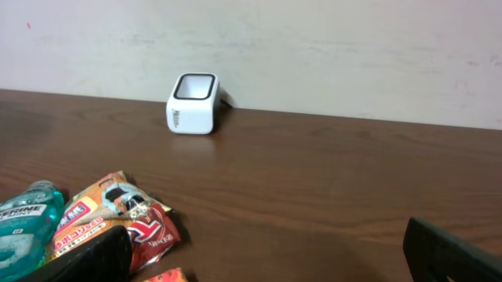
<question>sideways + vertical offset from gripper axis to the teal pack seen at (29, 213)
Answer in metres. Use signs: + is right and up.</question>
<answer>-0.230, -0.097</answer>
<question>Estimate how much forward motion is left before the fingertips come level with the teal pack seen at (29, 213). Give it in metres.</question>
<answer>0.140</answer>
